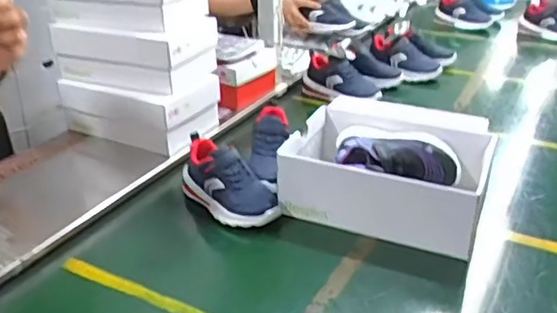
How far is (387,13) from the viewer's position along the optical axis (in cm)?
203.3

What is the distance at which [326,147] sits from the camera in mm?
1056

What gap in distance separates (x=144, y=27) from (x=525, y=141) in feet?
5.609

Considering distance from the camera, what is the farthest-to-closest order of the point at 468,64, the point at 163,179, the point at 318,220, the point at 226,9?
the point at 468,64, the point at 226,9, the point at 163,179, the point at 318,220

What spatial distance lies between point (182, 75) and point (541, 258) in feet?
2.218

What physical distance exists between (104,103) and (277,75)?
0.460 m

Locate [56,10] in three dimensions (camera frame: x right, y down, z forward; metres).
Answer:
(-0.420, -0.275, 1.054)

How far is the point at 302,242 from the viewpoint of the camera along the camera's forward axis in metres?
0.906

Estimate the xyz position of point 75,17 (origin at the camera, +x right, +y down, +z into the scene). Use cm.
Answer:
(-38.2, -26.3, 105.2)

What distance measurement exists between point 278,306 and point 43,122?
2.715 feet

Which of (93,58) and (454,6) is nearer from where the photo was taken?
(93,58)

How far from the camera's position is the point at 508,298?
0.746 m

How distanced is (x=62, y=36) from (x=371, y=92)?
2.307 feet

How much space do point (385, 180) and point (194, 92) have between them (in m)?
0.411

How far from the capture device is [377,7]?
2.090 metres

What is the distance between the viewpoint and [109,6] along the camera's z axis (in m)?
1.023

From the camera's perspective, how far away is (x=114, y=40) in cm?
104.3

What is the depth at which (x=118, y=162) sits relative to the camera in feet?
3.631

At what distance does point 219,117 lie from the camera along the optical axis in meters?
1.207

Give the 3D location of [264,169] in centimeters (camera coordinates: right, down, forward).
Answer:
(-2.5, 2.2, 96.4)

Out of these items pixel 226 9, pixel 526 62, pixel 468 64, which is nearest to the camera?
pixel 226 9

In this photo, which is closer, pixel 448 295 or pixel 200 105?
pixel 448 295

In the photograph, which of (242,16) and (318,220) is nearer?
(318,220)
